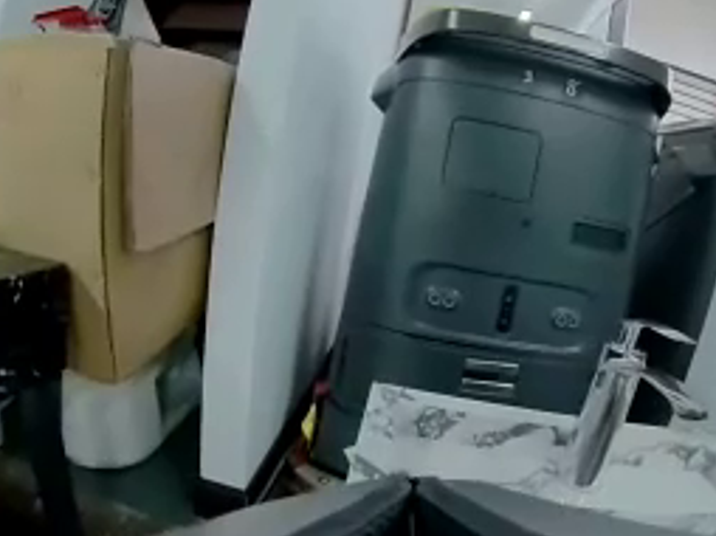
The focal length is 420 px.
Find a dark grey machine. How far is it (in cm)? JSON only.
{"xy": [525, 224], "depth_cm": 71.3}
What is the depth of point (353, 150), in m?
1.198
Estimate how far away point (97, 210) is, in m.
0.448
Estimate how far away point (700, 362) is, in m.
0.652
